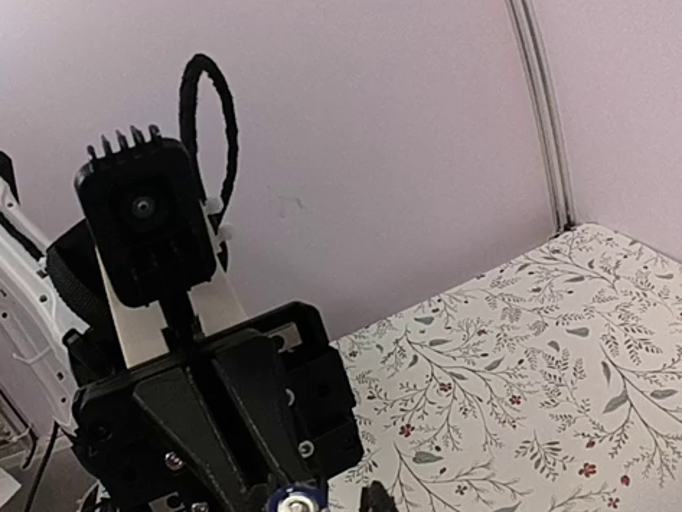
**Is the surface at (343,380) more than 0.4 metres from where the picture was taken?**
no

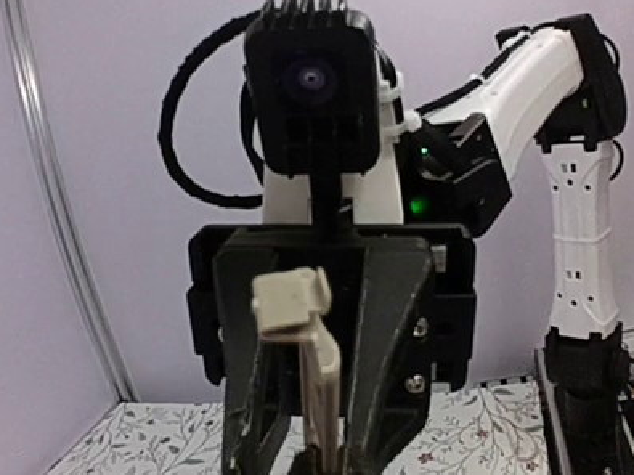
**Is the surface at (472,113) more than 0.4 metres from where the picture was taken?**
no

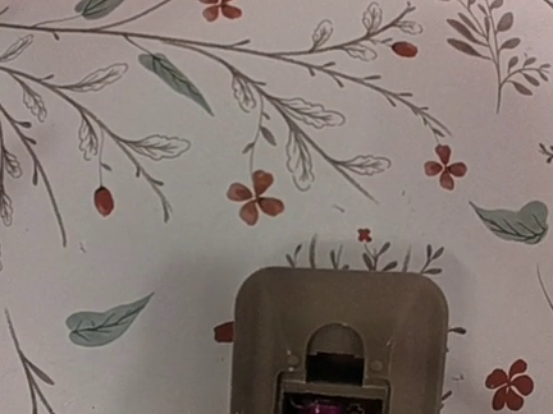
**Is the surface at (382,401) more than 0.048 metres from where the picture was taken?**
yes

